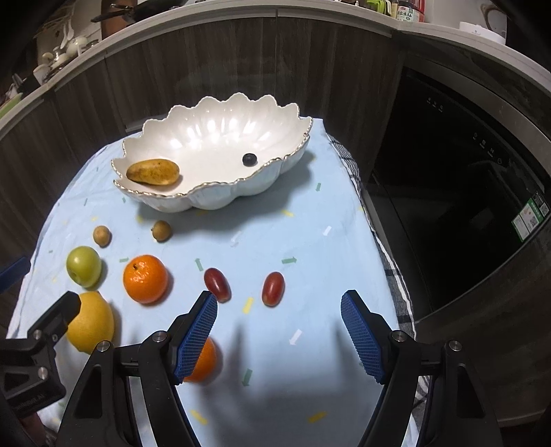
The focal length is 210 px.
### Estimate depth: the tabletop at (310, 241). (in centimeters) Roughly is fine.
22

### Is the surface at (274, 172) nearer than 40 cm to the camera or not?
yes

### At what distance from the camera does the surface at (241, 210) appear in centimeters? Roughly is fine.
24

### The surface at (381, 292) is how far from the camera in centimeters? Roughly is fine.
18

### Along the viewing direction, how far away is the surface at (184, 90) in centimeters? Roughly is fine.
52

